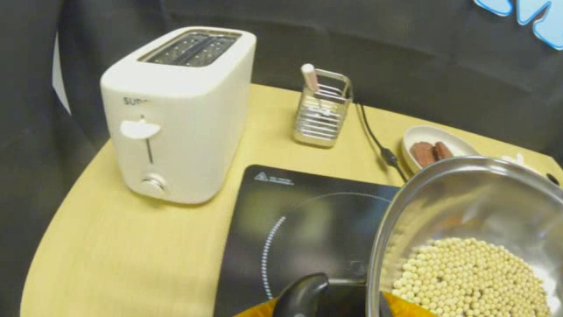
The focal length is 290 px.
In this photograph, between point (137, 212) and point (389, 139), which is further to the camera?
point (389, 139)

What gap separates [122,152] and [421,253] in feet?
1.03

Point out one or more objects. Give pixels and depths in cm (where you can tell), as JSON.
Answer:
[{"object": "pot", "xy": [546, 226], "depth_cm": 18.2}, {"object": "cooktop", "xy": [293, 226], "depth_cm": 27.4}, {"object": "toaster", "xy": [173, 111], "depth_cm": 23.6}, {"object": "wire rack", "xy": [320, 108]}]

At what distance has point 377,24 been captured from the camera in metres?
0.52

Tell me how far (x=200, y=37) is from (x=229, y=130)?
0.16 metres

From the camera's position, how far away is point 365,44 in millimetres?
556

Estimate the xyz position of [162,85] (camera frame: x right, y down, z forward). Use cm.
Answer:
(-10.7, -7.1, 22.4)

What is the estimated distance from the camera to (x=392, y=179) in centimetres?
43.4

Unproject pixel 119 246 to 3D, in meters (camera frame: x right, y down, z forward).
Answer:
(-0.192, 0.110, 0.269)

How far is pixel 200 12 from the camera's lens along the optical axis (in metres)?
0.51

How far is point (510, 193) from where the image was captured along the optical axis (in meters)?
0.20

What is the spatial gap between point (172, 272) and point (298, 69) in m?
0.53

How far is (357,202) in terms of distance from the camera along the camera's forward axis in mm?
312

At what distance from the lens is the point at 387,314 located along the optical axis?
102mm

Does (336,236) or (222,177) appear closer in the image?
(336,236)

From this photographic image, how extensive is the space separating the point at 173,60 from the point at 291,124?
0.29 metres

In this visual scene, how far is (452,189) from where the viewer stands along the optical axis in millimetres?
205

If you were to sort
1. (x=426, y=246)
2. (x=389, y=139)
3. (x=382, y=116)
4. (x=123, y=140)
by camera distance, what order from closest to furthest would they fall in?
(x=426, y=246), (x=123, y=140), (x=389, y=139), (x=382, y=116)
